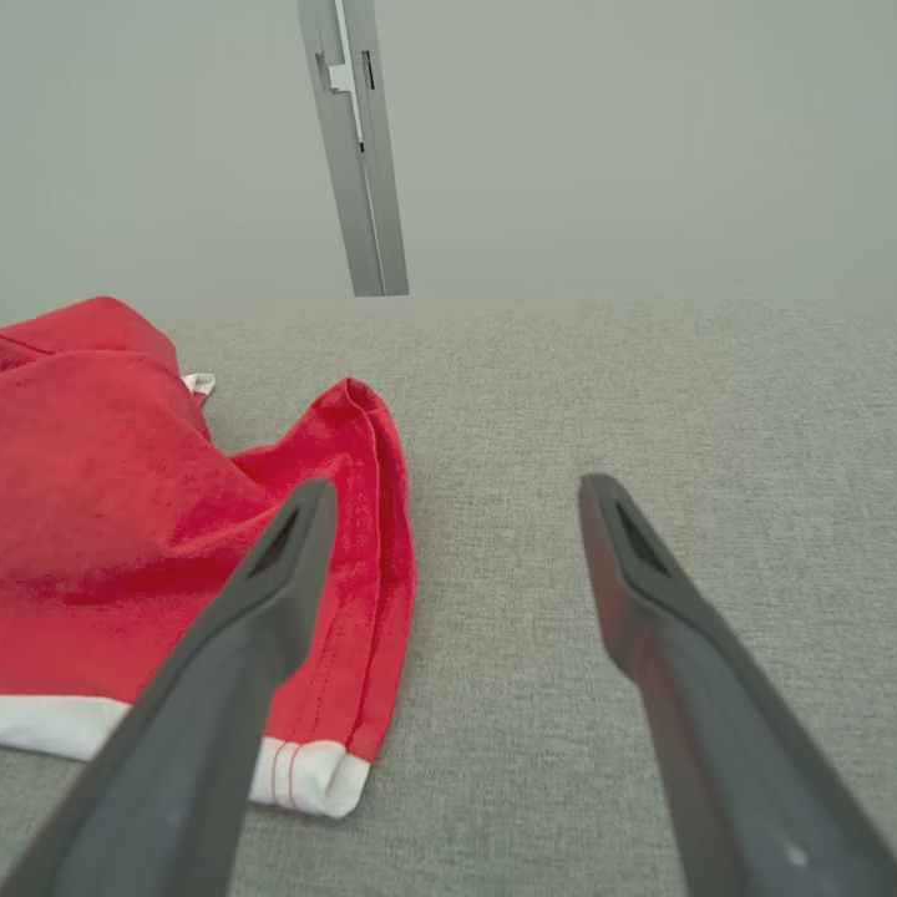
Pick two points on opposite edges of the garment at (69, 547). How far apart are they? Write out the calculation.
Physical size ~ 15.8 cm
Opposite edges: (25, 747), (123, 305)
Size in the image = sqrt((123 - 25)**2 + (747 - 305)**2) = 453 px
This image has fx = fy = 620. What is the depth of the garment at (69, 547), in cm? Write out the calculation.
Depth = focal length * physical size / size in the image = 620 * 15.8 / 453 = 21.6 cm
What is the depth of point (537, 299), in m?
0.42
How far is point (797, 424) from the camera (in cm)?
26.9
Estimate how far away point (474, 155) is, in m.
0.66
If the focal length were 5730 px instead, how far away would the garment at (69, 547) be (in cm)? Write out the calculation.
Depth = focal length * physical size / size in the image = 5730 * 15.8 / 453 = 199.9 cm
